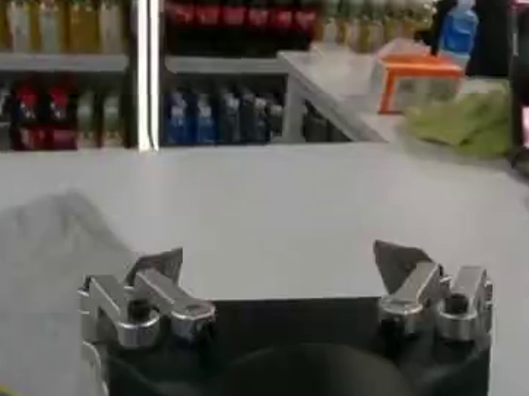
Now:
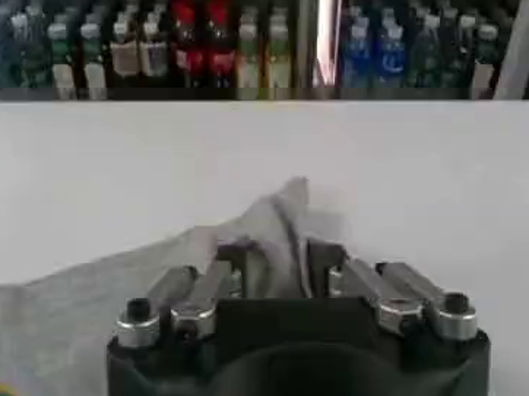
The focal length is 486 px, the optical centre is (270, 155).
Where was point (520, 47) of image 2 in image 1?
[290, 122]
